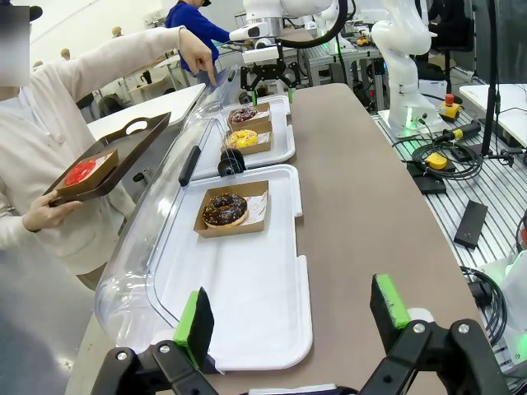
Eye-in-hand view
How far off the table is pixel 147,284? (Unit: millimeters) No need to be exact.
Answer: Its height is 169 millimetres.
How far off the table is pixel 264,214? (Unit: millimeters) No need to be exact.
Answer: Its height is 24 millimetres.
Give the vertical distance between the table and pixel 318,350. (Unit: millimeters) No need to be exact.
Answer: It's 0 millimetres up.
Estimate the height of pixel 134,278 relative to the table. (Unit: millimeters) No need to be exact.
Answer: Its height is 169 millimetres.
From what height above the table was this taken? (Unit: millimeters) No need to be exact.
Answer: The camera is at 386 millimetres.
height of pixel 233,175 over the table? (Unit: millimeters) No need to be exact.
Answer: It's 26 millimetres up.
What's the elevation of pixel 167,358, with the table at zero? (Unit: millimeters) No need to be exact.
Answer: Its height is 301 millimetres.
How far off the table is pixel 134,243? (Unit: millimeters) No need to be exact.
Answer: Its height is 174 millimetres.
